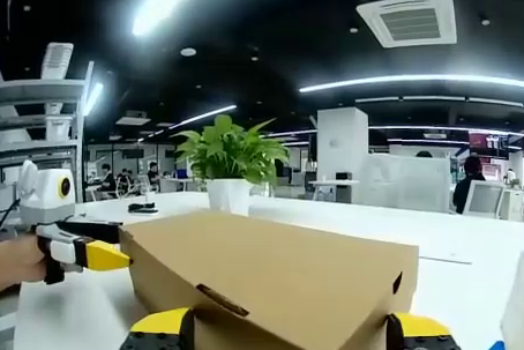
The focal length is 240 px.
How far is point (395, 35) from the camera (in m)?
1.974
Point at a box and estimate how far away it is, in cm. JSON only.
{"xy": [292, 303], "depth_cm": 10.3}
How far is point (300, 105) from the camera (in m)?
5.118
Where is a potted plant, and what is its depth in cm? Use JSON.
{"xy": [233, 158], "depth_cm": 71.4}
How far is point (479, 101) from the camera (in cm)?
346.9
